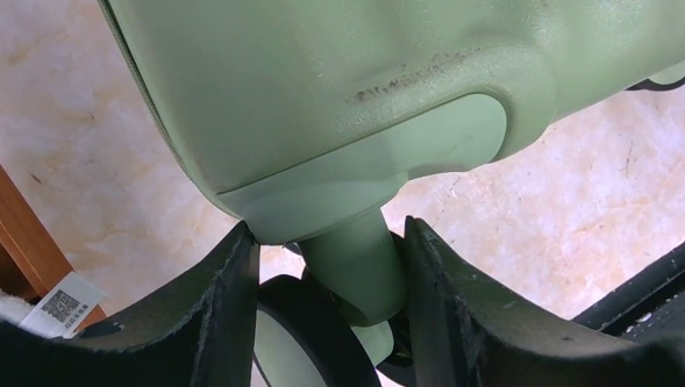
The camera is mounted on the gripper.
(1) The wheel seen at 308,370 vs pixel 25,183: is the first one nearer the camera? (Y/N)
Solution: Y
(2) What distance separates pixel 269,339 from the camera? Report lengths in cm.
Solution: 14.3 cm
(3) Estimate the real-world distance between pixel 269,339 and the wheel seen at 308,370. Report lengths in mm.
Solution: 15 mm
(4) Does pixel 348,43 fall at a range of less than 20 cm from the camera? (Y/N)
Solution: Y
